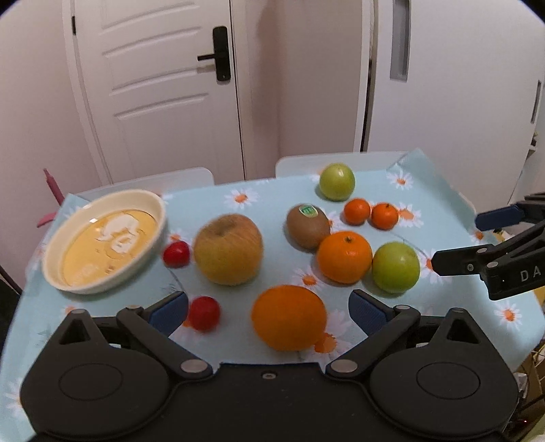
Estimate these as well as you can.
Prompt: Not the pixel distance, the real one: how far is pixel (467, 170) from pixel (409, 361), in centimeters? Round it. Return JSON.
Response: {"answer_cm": 80}

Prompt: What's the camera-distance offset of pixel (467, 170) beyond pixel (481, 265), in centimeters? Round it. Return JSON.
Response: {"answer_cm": 46}

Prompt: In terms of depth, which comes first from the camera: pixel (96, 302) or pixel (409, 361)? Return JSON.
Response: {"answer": "pixel (409, 361)"}

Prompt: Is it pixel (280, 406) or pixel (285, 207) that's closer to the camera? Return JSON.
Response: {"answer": "pixel (280, 406)"}

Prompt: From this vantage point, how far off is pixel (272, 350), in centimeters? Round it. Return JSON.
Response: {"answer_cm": 21}

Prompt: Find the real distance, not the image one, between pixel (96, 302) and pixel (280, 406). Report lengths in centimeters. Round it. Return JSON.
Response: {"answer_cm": 29}

